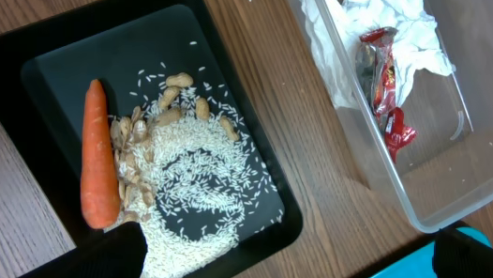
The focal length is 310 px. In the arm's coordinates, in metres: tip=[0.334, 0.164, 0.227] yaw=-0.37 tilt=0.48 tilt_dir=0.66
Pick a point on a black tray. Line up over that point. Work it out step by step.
Black tray: pixel (46, 47)
Where the gripper would land: (233, 153)
Offset right in the picture: about -0.165 m
Offset up in the picture: about 0.100 m
Picture right, in the arm's axes = (cos(yaw), sin(yaw)) = (cos(-0.37), sin(-0.37)) = (0.932, -0.362)
Picture up, in the arm's axes = (-sin(yaw), cos(yaw)) = (0.362, 0.932)
Move = offset right * picture right + offset up * picture up = -0.165 * (0.932, -0.362) + 0.100 * (0.362, 0.932) = (-0.118, 0.153) m
New position = tip + move = (0.334, 0.164) + (-0.118, 0.153) = (0.216, 0.317) m
Length of the move = sqrt((-0.118)^2 + 0.153^2) = 0.193 m
Lined up before moving (within 0.02 m)? 0.193 >= 0.02, so no
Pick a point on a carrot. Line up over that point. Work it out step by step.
Carrot: pixel (97, 153)
Where the gripper would land: (233, 153)
Offset right in the picture: about -0.121 m
Offset up in the picture: about 0.006 m
Picture right, in the arm's axes = (cos(yaw), sin(yaw)) = (cos(-0.37), sin(-0.37)) = (0.932, -0.362)
Picture up, in the arm's axes = (-sin(yaw), cos(yaw)) = (0.362, 0.932)
Move = offset right * picture right + offset up * picture up = -0.121 * (0.932, -0.362) + 0.006 * (0.362, 0.932) = (-0.111, 0.049) m
New position = tip + move = (0.334, 0.164) + (-0.111, 0.049) = (0.223, 0.213) m
Length of the move = sqrt((-0.111)^2 + 0.049^2) = 0.121 m
Lined up before moving (within 0.02 m)? 0.121 >= 0.02, so no
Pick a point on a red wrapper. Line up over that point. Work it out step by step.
Red wrapper: pixel (388, 94)
Where the gripper would land: (233, 153)
Offset right in the picture: about 0.145 m
Offset up in the picture: about 0.062 m
Picture right, in the arm's axes = (cos(yaw), sin(yaw)) = (cos(-0.37), sin(-0.37)) = (0.932, -0.362)
Picture up, in the arm's axes = (-sin(yaw), cos(yaw)) = (0.362, 0.932)
Move = offset right * picture right + offset up * picture up = 0.145 * (0.932, -0.362) + 0.062 * (0.362, 0.932) = (0.158, 0.005) m
New position = tip + move = (0.334, 0.164) + (0.158, 0.005) = (0.492, 0.169) m
Length of the move = sqrt(0.158^2 + 0.005^2) = 0.158 m
Lined up before moving (within 0.02 m)? 0.158 >= 0.02, so no
